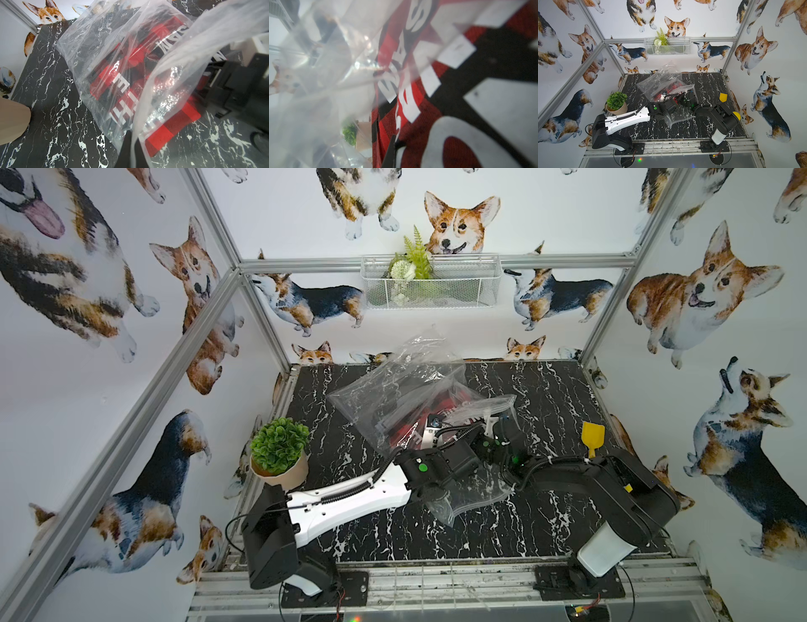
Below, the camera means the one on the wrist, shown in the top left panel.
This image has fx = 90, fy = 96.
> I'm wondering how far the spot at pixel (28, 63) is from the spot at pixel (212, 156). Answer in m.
0.713 m.
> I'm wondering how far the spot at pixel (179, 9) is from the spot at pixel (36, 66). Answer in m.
0.648 m.
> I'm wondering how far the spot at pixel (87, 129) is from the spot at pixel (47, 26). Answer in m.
0.563 m.
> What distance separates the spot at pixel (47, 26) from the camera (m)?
0.498 m.
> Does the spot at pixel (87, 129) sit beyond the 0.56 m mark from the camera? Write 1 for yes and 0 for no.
0
